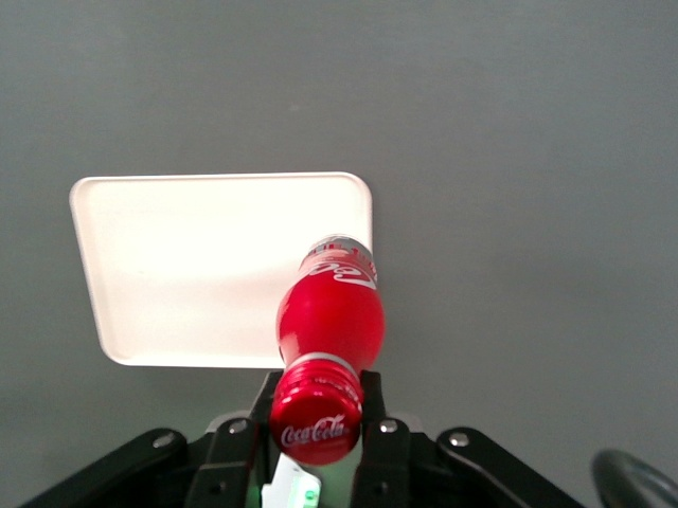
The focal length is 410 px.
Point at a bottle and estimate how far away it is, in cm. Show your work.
Location: (331, 314)
Edge pixels: (280, 347), (377, 354)
Span in pixels = √((377 - 280)² + (354 - 347)²) = 97 px
Physical span ≈ 4.2 cm
Distance = focal length · physical span / span in pixels = 410 · 4.2 / 97 = 17.8 cm
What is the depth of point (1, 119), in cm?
50.3
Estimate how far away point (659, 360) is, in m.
0.550
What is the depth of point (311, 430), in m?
0.119
